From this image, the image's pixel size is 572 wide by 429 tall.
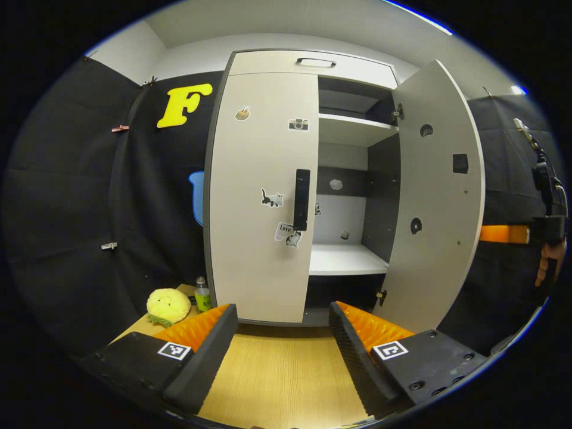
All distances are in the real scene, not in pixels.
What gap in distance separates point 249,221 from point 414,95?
0.541 m

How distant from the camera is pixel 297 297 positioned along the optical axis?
1.512 ft

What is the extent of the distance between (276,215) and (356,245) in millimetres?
439

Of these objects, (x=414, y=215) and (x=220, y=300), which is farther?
(x=220, y=300)

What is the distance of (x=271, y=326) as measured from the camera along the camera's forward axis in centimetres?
59.7

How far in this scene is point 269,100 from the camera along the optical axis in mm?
394

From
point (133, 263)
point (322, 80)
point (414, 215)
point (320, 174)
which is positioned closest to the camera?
point (414, 215)

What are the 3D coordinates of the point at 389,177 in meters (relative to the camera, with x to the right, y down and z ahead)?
(0.317, -0.130, 0.510)

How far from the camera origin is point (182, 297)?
2.029ft

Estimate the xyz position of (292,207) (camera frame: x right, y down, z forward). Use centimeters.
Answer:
(1.5, -1.9, 42.6)

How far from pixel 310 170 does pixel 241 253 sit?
0.912 feet

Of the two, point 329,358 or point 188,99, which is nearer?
point 329,358

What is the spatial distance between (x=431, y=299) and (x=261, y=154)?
1.674 feet

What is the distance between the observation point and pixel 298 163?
1.356 ft

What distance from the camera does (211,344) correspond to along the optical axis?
3.15 inches

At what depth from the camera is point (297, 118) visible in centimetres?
39.9

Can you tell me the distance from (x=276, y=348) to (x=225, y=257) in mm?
393

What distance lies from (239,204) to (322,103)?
54.5 centimetres

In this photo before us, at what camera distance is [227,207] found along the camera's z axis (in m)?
0.431

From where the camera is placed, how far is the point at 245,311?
1.564ft

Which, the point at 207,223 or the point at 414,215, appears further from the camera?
the point at 207,223

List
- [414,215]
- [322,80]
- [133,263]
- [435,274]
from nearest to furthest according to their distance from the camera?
1. [435,274]
2. [414,215]
3. [322,80]
4. [133,263]

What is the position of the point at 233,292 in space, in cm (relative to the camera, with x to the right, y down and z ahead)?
(-14.2, 24.2, 46.6)
